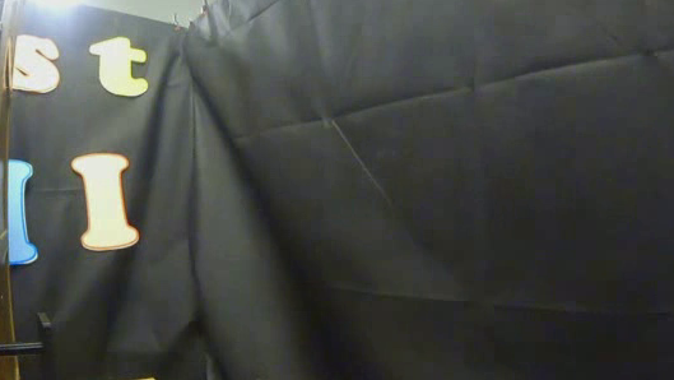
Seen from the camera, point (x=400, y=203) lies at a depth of 28.3 inches.
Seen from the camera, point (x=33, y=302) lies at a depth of 34.5 inches.
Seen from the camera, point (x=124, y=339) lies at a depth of 42.8 inches.
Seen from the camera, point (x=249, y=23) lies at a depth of 44.5 inches.
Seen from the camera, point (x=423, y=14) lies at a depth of 27.1 inches.
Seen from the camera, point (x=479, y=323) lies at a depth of 23.7 inches.
